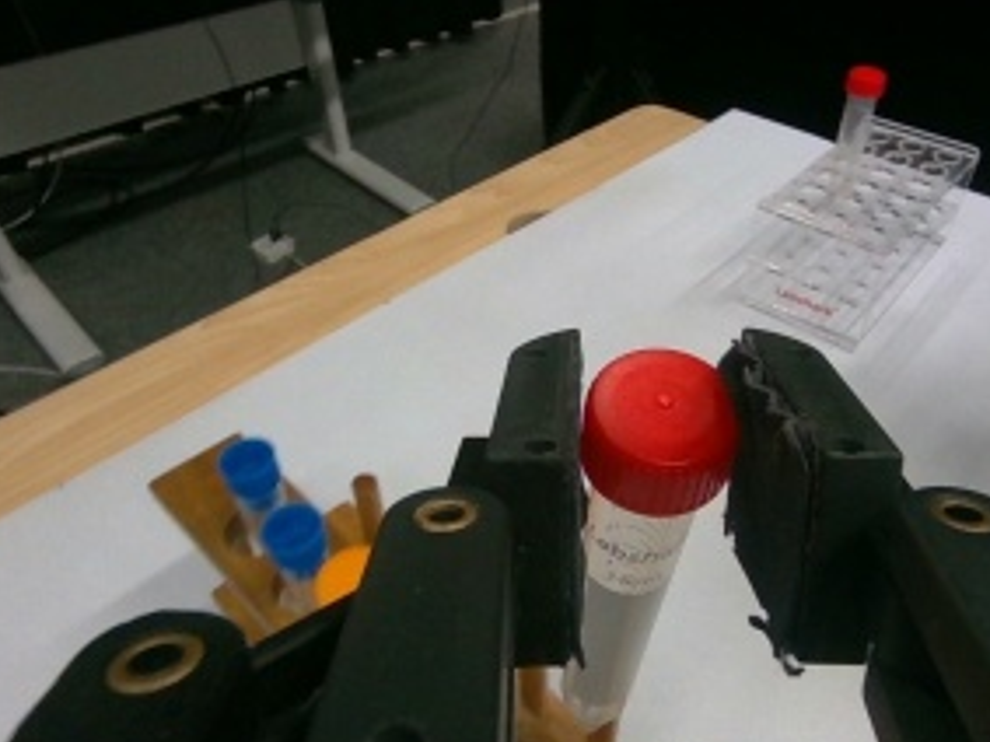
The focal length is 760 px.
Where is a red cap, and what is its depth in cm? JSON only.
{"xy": [655, 414], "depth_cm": 9.1}
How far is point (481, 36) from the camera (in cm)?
258.1
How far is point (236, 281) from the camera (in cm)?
153.1
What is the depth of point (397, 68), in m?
2.368
